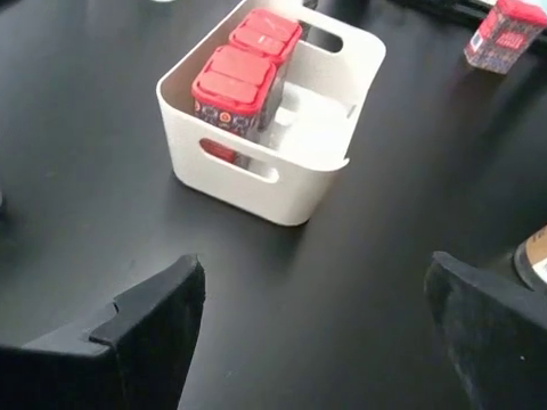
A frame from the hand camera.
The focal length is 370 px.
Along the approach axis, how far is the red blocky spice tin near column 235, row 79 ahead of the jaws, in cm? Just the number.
17.8
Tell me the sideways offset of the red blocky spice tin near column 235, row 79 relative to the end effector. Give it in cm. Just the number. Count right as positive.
-4.2
